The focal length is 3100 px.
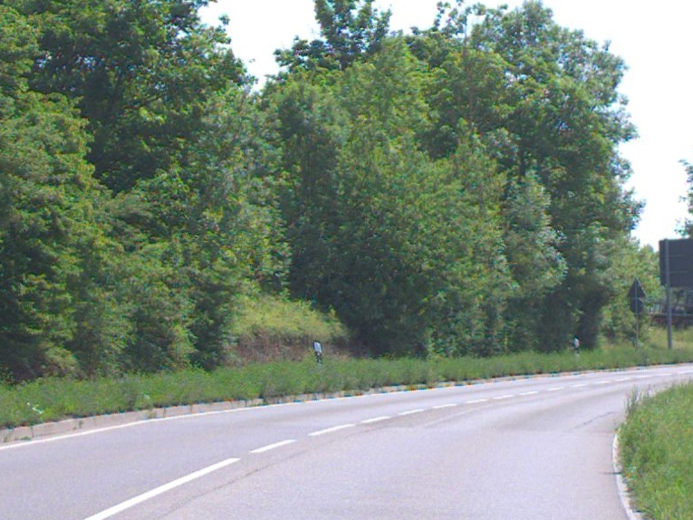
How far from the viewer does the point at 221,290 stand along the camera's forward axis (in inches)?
2802

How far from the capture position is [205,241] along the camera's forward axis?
7029 centimetres

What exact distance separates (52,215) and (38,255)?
8.20 metres

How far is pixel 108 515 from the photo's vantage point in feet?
74.8

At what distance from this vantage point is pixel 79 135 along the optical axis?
59880 millimetres

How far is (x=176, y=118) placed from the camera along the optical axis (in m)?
73.2

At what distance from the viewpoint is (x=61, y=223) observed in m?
58.5

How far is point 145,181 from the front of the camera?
7241cm

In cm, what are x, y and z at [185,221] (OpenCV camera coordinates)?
(-387, -91, 7455)

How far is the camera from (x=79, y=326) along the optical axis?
205ft

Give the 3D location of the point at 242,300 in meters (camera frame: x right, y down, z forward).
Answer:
(-2.38, 0.91, 70.86)

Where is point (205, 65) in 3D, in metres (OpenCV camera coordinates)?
(-3.32, -4.55, 73.27)

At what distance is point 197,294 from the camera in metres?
67.1
